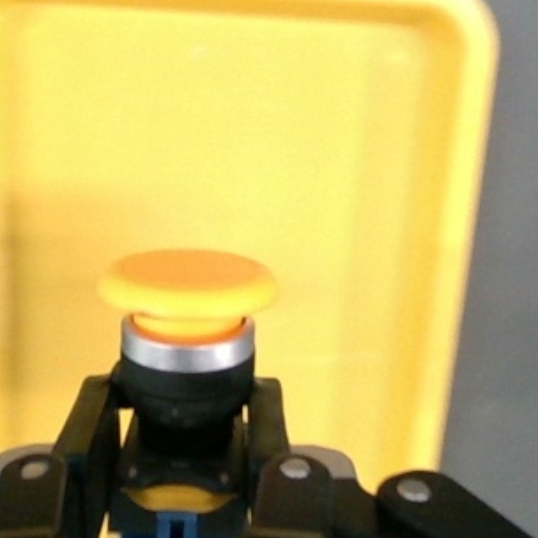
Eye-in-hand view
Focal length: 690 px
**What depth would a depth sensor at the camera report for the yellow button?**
roughly 6 inches

